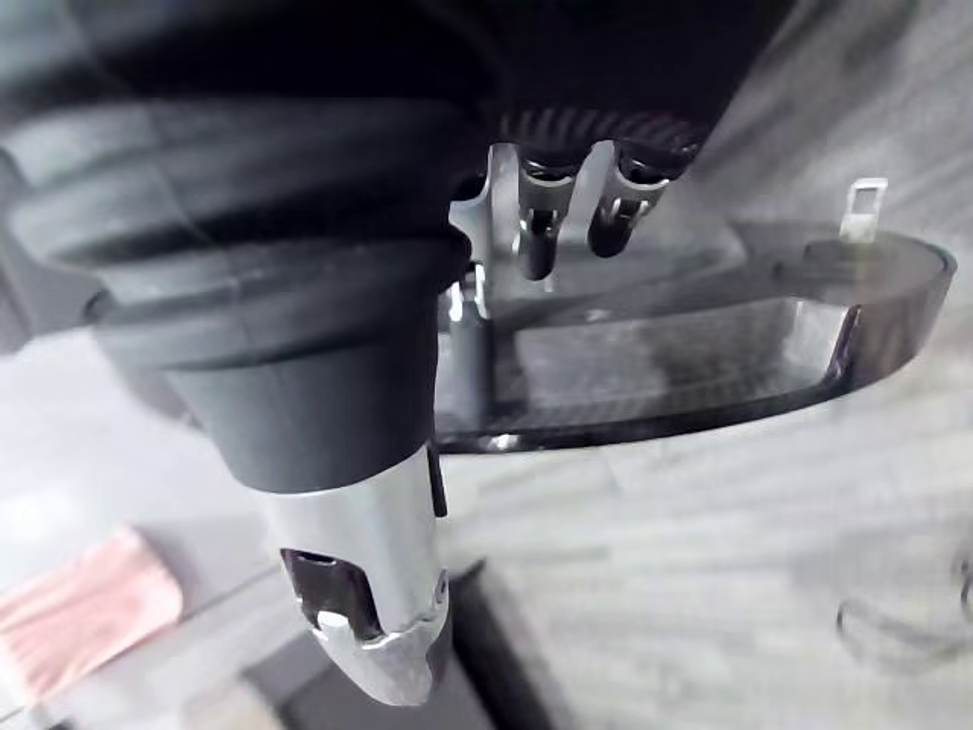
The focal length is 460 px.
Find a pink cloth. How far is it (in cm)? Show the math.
Location: (88, 609)
Edges: (59, 570), (109, 659)
Span in the image = √((109 − 59)² + (659 − 570)²) = 102 px
Physical span ≈ 22.7 cm
Distance from the camera = focal length × physical span / span in the image = 460 × 22.7 / 102 = 102.4 cm
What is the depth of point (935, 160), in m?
0.414
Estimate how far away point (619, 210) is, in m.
0.151
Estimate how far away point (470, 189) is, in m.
0.121
